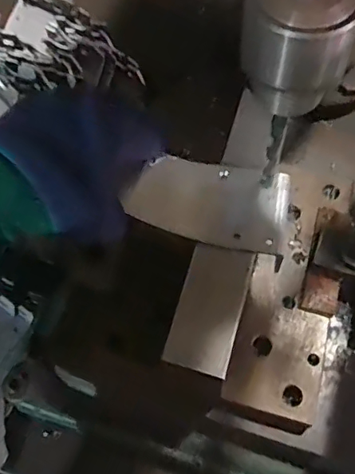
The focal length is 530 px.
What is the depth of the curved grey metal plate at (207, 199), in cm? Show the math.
Edge pixels: (125, 195), (286, 219)
Physical size: about 11.2 cm
Size in pixels = sqrt((286 - 125)^2 + (219 - 195)^2) = 163 px
Depth = focal length * physical size / size in pixels = 530 * 11.2 / 163 = 36.4 cm
